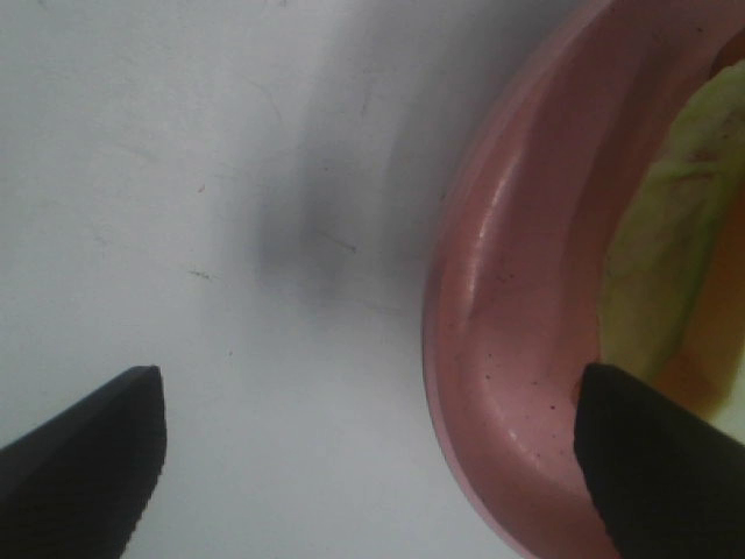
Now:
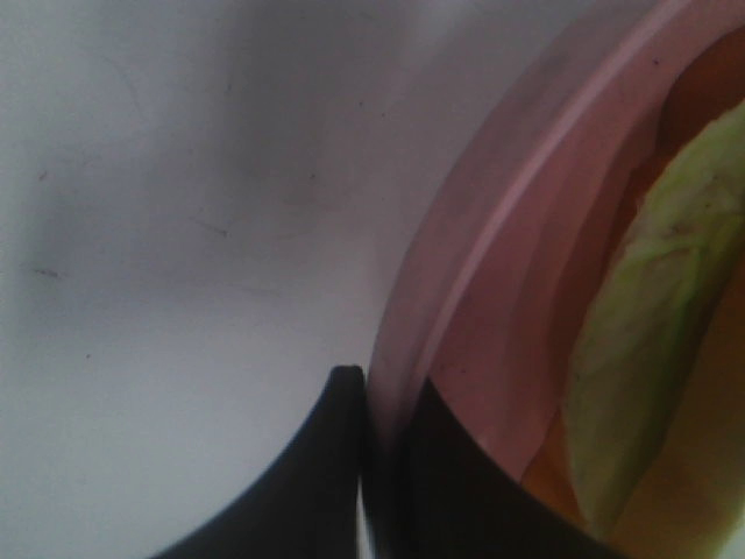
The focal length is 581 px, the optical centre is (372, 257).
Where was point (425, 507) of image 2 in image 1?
on the gripper
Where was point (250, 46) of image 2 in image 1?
[387, 69]
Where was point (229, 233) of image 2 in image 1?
[359, 249]
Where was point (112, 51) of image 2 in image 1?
[262, 79]
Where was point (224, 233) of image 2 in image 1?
[354, 249]
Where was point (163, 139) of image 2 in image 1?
[303, 158]
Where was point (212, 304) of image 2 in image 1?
[340, 316]
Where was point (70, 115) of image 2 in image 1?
[225, 136]
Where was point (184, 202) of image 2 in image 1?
[319, 217]
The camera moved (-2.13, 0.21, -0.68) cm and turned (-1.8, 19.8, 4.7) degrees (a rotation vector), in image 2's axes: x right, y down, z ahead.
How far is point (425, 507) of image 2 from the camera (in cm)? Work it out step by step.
Same point in image 1: it moves with the camera, so can't triangulate
Depth ≈ 7.0 cm
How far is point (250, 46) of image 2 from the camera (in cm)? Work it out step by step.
Same point in image 1: (387, 69)
Lens distortion: small
Corrected for the turn = (387, 69) rotated by (1.8, -19.8, -4.7) degrees = (161, 45)
Parallax in x = 161 - 250 = -89 px
Pixels from centre = 161 - 372 = -211 px
Depth = (focal length × move right - pixels from centre × move ahead) / parallax = (581 × (-2.13) - (-211) × (-0.68)) / (-89) = (-1237.53 - 143.48) / (-89) = -1381.01 / (-89) = 15.5 cm
